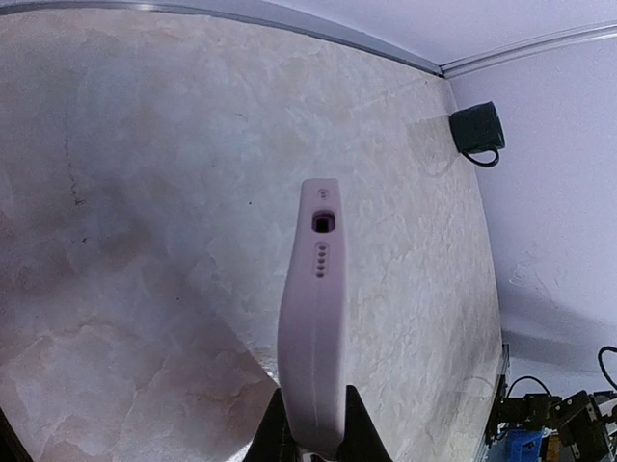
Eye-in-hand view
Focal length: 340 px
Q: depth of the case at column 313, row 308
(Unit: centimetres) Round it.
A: 6 cm
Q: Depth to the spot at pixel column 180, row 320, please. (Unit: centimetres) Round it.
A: 14 cm
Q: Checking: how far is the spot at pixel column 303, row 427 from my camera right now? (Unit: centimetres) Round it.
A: 6 cm
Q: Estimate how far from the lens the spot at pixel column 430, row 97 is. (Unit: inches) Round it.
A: 19 in
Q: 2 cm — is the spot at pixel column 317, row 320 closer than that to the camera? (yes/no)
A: no
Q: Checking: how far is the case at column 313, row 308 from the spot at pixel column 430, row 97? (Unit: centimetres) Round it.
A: 52 cm
